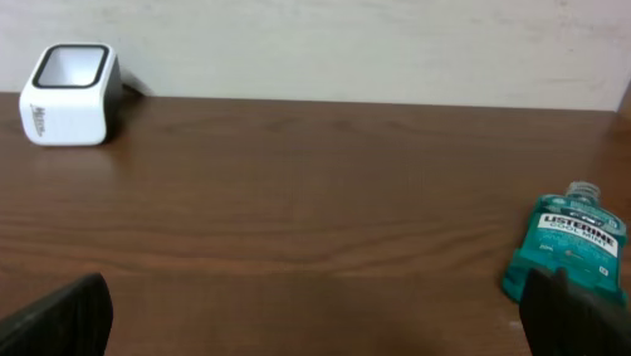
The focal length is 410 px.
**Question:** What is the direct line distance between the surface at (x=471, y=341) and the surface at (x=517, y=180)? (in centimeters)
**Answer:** 24.6

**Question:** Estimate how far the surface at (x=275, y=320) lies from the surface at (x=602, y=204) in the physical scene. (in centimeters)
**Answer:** 37.7

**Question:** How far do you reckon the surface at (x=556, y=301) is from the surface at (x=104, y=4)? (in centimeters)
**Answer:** 58.0

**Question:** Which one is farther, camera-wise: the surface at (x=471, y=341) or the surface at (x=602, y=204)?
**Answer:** surface at (x=602, y=204)

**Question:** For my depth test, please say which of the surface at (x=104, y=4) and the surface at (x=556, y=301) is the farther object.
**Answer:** surface at (x=104, y=4)

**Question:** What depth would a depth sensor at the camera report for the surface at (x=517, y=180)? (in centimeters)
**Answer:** 47.2

